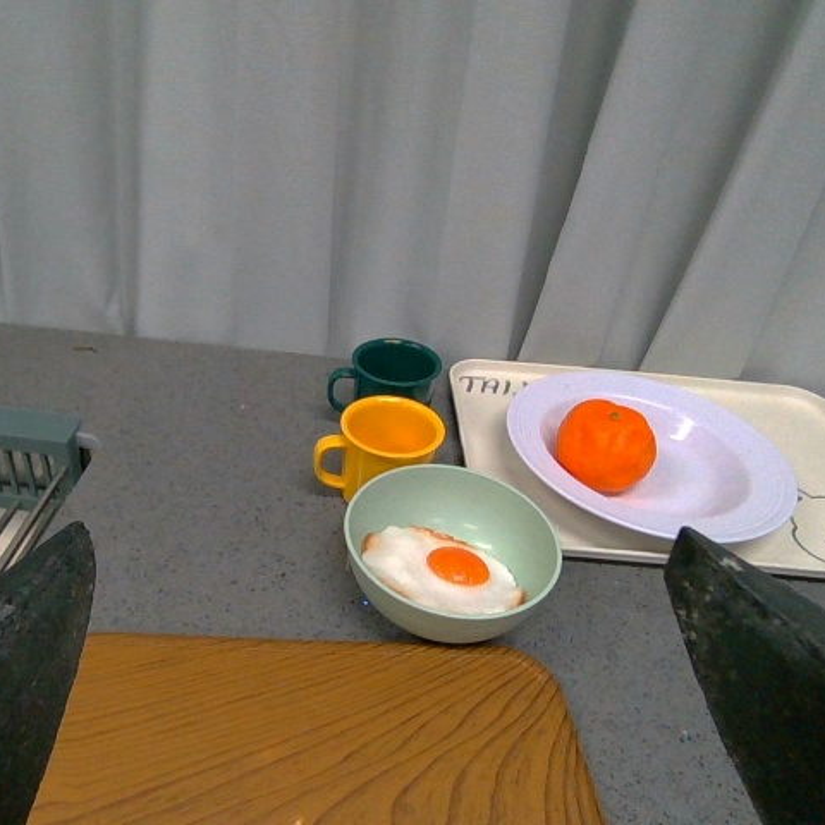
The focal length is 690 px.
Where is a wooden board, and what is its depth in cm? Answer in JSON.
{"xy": [315, 738], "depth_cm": 35.3}
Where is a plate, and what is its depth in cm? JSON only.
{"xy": [708, 492], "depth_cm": 56.5}
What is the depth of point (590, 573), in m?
0.485
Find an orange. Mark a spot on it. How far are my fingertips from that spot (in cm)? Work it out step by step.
Where the fingertips would meet: at (381, 546), depth ≈ 10.2 cm
Orange: at (607, 446), depth ≈ 52.3 cm
Ahead = object depth − fingertip depth = 52.3 − 10.2 = 42.1 cm
Right of the fingertips ≈ 21.6 cm
Down from the fingertips ≈ 0.0 cm
Distance = √(ahead² + right² + down²) = √(42.1² + 21.6² + 0.0²) = 47.3 cm
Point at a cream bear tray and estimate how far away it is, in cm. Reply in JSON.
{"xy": [822, 516], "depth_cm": 54.7}
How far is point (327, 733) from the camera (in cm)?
35.5
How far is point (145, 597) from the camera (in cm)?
44.0
